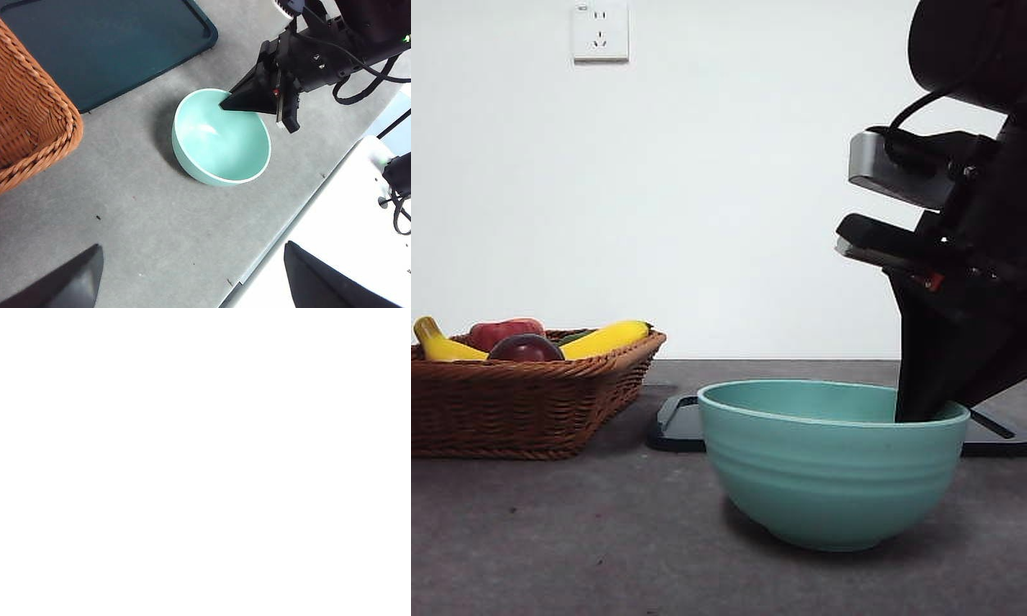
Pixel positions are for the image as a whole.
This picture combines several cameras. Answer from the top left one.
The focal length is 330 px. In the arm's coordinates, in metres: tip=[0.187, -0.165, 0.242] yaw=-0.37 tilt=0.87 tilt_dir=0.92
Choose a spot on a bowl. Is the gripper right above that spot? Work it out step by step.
Bowl: pixel (221, 137)
Going straight down, the gripper lands at: (121, 305)
Gap right in the image ≈ 0.108 m
Gap up in the image ≈ 0.206 m
Image right, in the arm's axes = (cos(yaw), sin(yaw)) = (cos(-0.37), sin(-0.37)) = (0.932, -0.362)
Image up, in the arm's axes = (-sin(yaw), cos(yaw)) = (0.362, 0.932)
Move = gap right × image right + gap up × image up = 0.108 × (0.932, -0.362) + 0.206 × (0.362, 0.932) = (0.175, 0.153) m
Goal = tip + move = (0.187, -0.165) + (0.175, 0.153) = (0.362, -0.012) m
Length of the move = √(0.175² + 0.153²) = 0.232 m
Lined up (within 0.02 m)? 0.232 ≥ 0.02, so no
